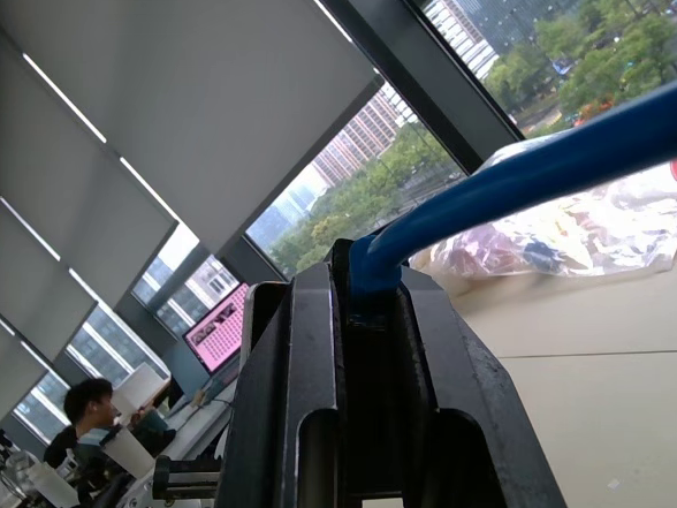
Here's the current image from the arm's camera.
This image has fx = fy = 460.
The camera's distance to the point at 537,153 comes out to 5.4 centimetres.
The range from the camera to the point at 442,308 is 7.4 centimetres.
The camera is separated from the point at 423,362 by 6.5 centimetres.
The point at 535,293 sits 50.8 centimetres from the camera.
From the camera's viewpoint, the farther of the point at 443,353 and the point at 570,280 is the point at 570,280.
In camera coordinates, the point at 210,478 has a depth of 17.6 centimetres.
The distance from the point at 210,478 to the point at 443,353 is 14.8 centimetres.
The segment joining the point at 570,280 and the point at 442,308 has a length of 46.2 centimetres.
